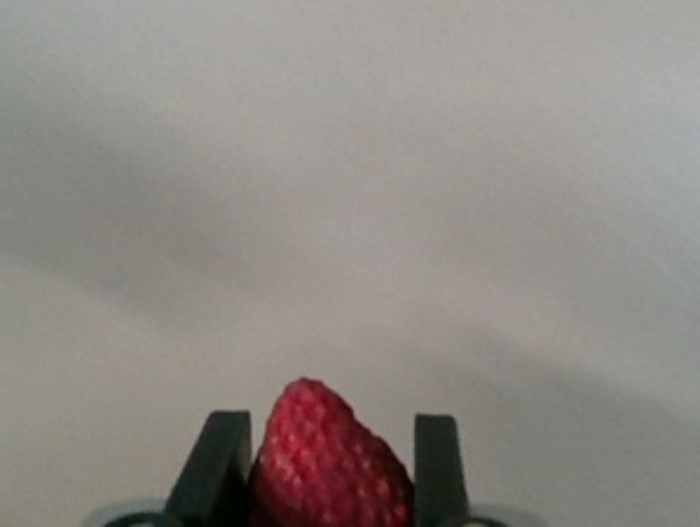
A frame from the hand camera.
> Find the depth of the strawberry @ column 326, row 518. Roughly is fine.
Estimated at 14 centimetres.
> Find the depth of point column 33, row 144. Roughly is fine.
Estimated at 25 centimetres.
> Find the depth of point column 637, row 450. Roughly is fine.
Estimated at 26 centimetres.
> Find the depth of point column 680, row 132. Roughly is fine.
Estimated at 24 centimetres.
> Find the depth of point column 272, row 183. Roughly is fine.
Estimated at 25 centimetres.
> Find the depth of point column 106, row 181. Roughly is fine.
Estimated at 25 centimetres.
